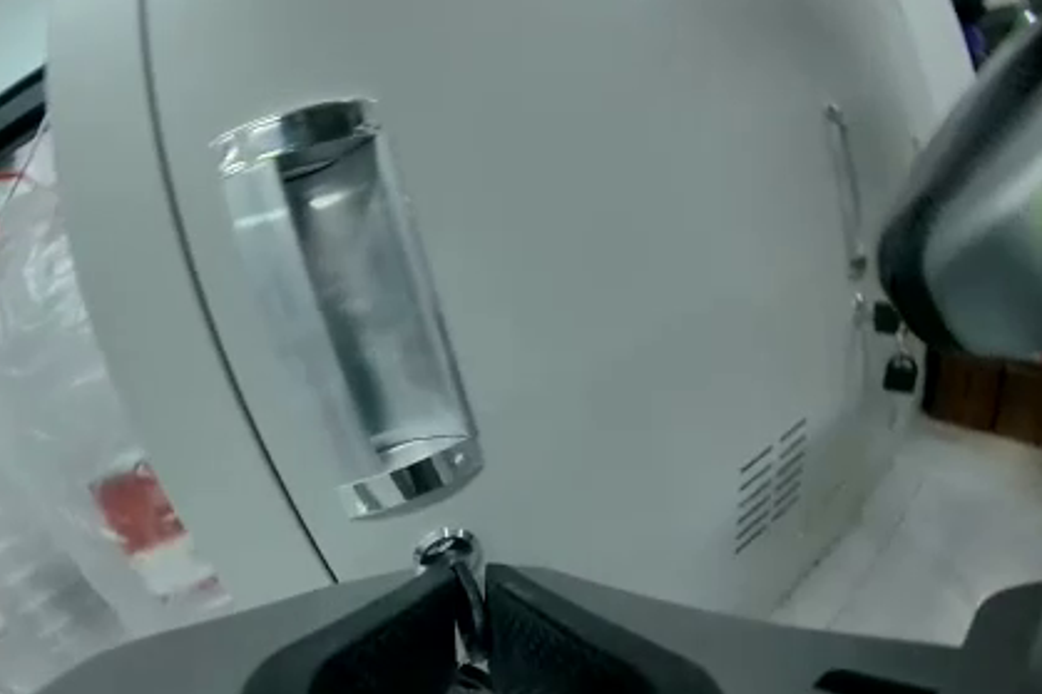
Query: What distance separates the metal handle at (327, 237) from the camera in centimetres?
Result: Approximately 9.9cm
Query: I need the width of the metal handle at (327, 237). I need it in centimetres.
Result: Approximately 4.7cm
